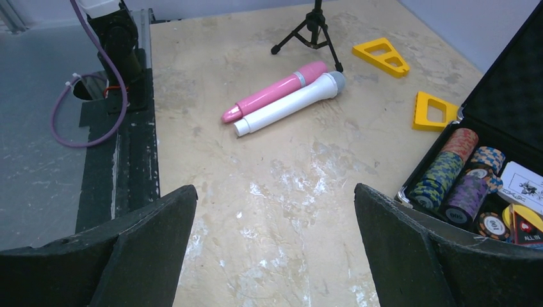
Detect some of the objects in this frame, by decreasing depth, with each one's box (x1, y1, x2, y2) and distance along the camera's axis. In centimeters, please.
- yellow plastic bracket: [352, 37, 410, 78]; 62.5 cm
- black mini tripod: [271, 0, 343, 72]; 56.8 cm
- pink microphone: [222, 61, 328, 123]; 53.8 cm
- yellow plastic bracket: [412, 91, 458, 132]; 53.5 cm
- white microphone: [234, 71, 345, 137]; 51.7 cm
- poker chip: [441, 128, 478, 164]; 43.3 cm
- poker chip: [470, 146, 506, 174]; 41.6 cm
- poker chip: [476, 212, 510, 241]; 38.1 cm
- poker chip: [410, 186, 442, 210]; 37.6 cm
- poker chip: [442, 176, 489, 228]; 37.0 cm

